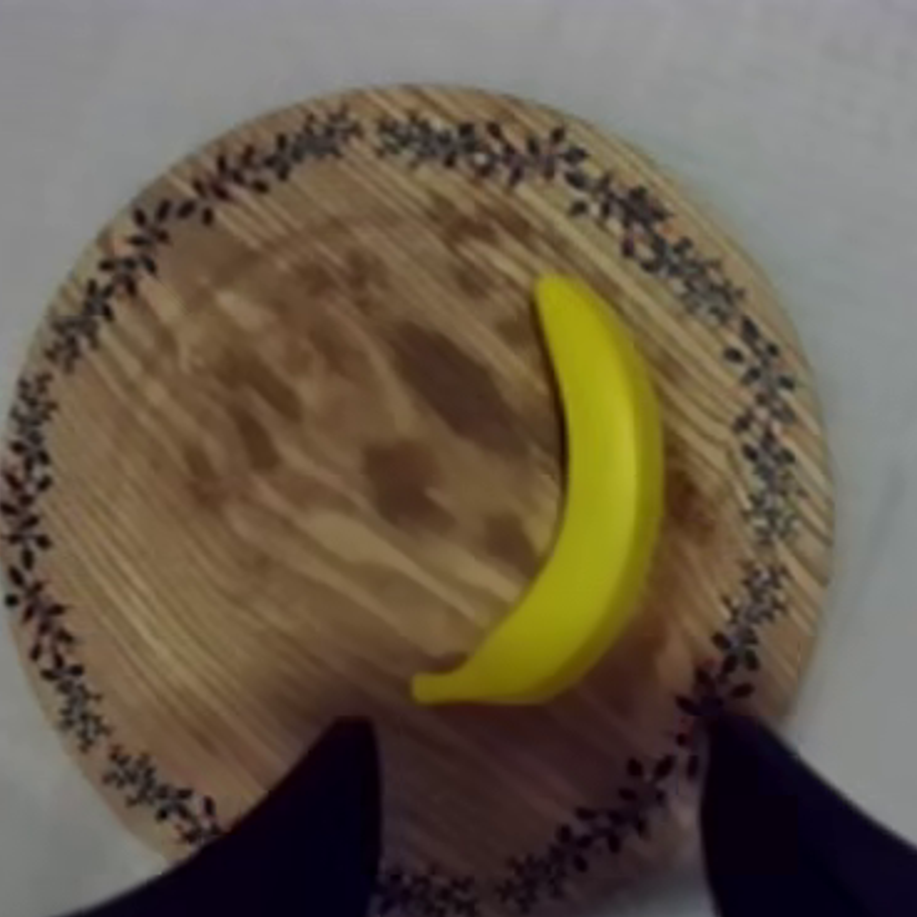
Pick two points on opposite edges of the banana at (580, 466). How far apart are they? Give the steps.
Real size ≈ 14.2 cm
Edge pixels: (506, 704), (623, 329)
Size in pixels = √((623 - 506)² + (704 - 329)²) = 393 px
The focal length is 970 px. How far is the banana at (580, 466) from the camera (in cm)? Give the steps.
Distance = focal length · real size / size in pixels = 970 · 14.2 / 393 = 35.0 cm
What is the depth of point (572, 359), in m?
0.338
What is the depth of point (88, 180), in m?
0.401
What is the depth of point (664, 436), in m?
0.352
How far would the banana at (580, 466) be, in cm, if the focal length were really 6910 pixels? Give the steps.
Distance = focal length · real size / size in pixels = 6910 · 14.2 / 393 = 249.7 cm
